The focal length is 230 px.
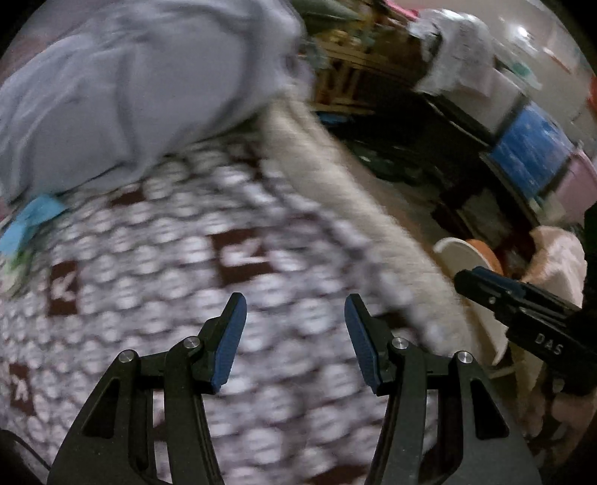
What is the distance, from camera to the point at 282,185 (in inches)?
8.40

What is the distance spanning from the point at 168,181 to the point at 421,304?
26.6cm

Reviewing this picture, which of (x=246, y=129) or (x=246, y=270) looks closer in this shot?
(x=246, y=270)

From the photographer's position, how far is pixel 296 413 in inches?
4.94

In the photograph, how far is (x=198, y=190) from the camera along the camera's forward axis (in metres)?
0.218

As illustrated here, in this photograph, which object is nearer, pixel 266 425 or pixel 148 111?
pixel 266 425

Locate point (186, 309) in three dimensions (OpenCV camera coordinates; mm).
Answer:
(-84, 50, 155)

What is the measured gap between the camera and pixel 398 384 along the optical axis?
0.057m

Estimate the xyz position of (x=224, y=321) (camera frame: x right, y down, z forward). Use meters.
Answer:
(-0.032, 0.034, 0.091)

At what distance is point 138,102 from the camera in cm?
15.0

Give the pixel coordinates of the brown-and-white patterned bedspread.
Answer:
(178, 269)

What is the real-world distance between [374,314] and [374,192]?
15.9 cm

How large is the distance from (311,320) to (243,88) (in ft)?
0.751

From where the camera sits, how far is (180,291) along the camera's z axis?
163mm

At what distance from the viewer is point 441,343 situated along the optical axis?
140 millimetres

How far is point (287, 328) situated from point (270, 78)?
0.234 meters

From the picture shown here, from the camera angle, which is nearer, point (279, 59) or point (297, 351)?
point (297, 351)

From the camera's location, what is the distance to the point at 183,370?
6.0 cm
